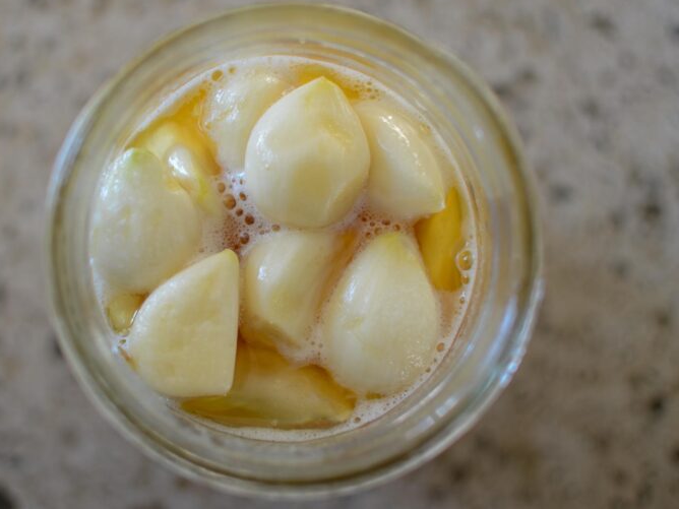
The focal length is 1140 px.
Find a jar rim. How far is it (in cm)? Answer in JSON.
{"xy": [394, 461], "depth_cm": 17.6}
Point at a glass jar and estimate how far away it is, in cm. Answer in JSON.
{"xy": [486, 305], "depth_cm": 18.4}
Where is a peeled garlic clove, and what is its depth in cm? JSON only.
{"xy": [276, 394], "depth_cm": 18.2}
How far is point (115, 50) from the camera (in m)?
0.227
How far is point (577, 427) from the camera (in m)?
0.217
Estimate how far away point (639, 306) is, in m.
0.220
